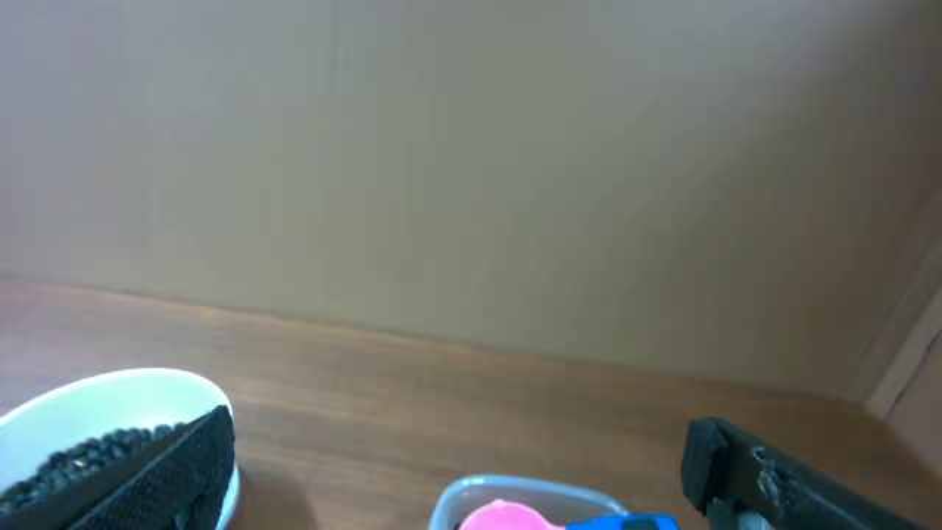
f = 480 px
What is the two-direction offset between the gripper axis and the scoop? Measure in cm.

3.0 centimeters to the right / 26.1 centimeters down

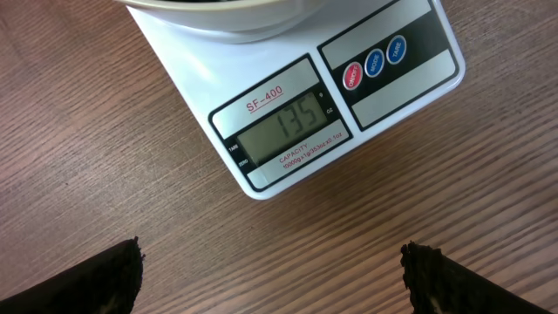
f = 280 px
What is the two-direction offset between the gripper axis and the scale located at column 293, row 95? Measure in cm.

0.8 centimeters to the right / 3.3 centimeters up

